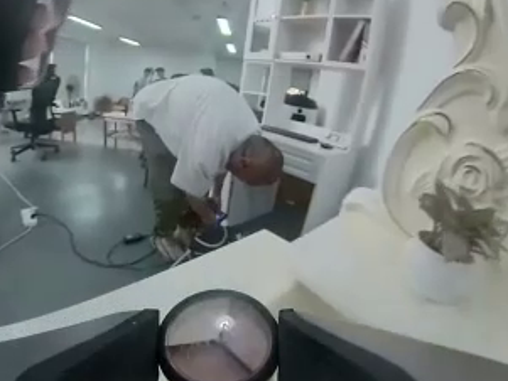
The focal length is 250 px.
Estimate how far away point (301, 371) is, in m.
0.074
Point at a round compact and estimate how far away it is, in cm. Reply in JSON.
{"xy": [220, 338], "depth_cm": 8.9}
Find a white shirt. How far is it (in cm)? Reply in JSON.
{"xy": [201, 118], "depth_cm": 101.1}
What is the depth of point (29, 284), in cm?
108.9
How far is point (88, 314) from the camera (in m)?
0.232
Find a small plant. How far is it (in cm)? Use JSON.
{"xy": [463, 230], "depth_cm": 15.1}
